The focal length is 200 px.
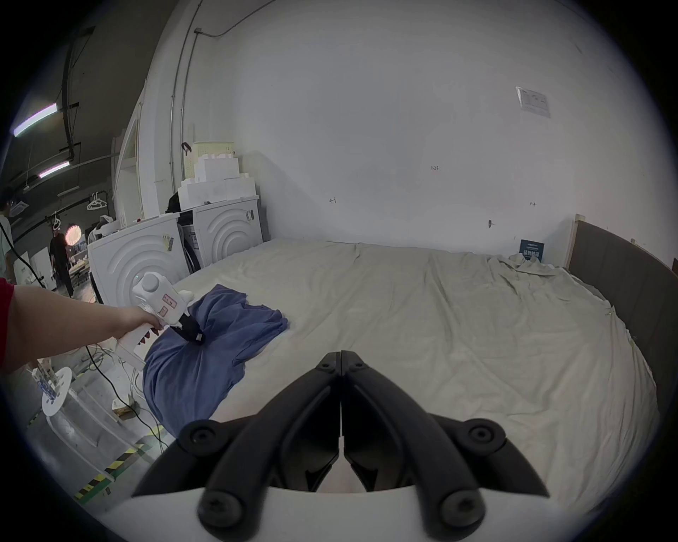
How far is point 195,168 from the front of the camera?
1000 millimetres

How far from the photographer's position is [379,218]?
1185 millimetres

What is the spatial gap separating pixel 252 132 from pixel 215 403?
1846mm

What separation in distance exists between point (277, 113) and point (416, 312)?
5.348 ft

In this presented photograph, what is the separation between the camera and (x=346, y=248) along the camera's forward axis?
43.22 inches

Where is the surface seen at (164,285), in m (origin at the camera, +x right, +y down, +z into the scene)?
(-0.355, 0.029, 0.306)

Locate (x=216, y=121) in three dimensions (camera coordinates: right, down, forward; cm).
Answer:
(-128.7, -157.4, 144.9)

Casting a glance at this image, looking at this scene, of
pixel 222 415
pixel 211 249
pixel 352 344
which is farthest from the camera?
pixel 211 249

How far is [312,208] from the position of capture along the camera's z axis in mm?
1368

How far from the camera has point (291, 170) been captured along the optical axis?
132.7cm

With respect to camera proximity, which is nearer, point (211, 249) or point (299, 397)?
point (299, 397)

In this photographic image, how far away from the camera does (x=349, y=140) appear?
42.21 inches

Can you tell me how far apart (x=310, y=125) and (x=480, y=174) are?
1.113 meters

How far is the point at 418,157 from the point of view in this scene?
0.948m

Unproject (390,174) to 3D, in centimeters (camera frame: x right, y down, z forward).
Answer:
(30.1, -56.3, 105.7)

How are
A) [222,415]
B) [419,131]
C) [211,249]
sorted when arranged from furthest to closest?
[211,249] > [419,131] > [222,415]

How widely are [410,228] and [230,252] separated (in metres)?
1.180

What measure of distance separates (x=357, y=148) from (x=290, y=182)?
0.559m

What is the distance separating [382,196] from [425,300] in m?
0.781

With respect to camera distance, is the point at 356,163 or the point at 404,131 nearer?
the point at 404,131

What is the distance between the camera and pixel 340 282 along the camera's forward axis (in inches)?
27.89

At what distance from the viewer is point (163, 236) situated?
793 millimetres

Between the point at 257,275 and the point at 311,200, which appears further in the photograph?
the point at 311,200
